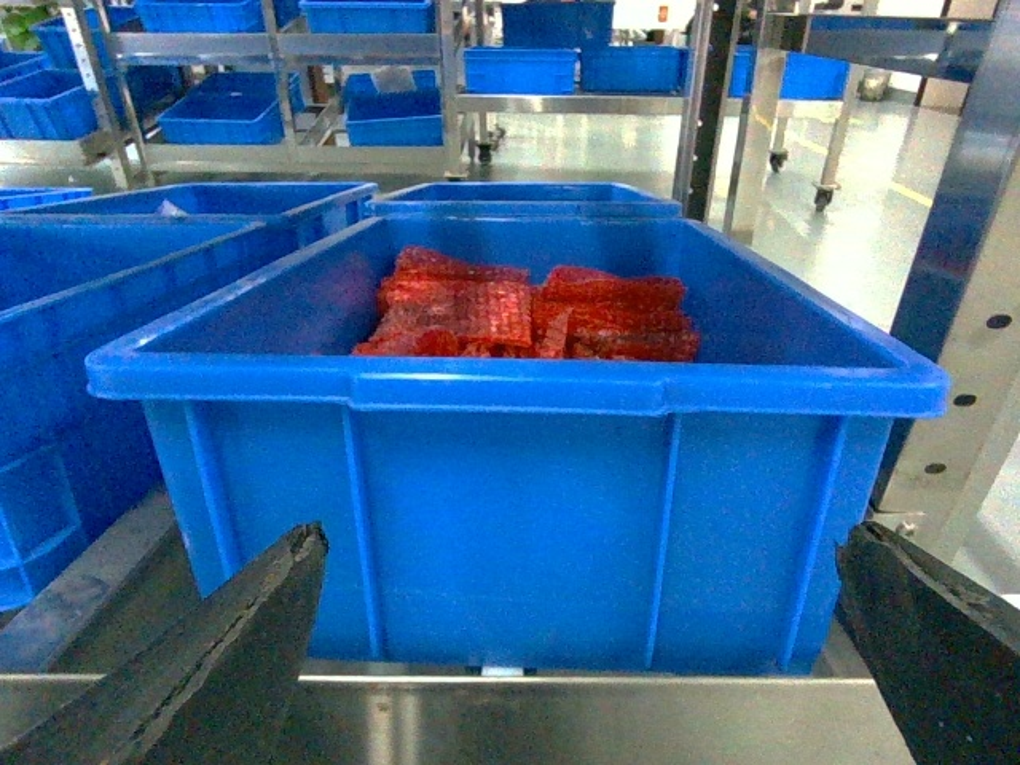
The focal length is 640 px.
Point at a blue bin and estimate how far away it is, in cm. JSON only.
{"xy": [521, 513], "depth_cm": 27.9}
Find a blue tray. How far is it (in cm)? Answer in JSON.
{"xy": [69, 469], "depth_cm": 37.7}
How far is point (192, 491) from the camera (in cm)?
28.6
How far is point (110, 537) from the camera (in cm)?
39.1
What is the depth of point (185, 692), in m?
0.07
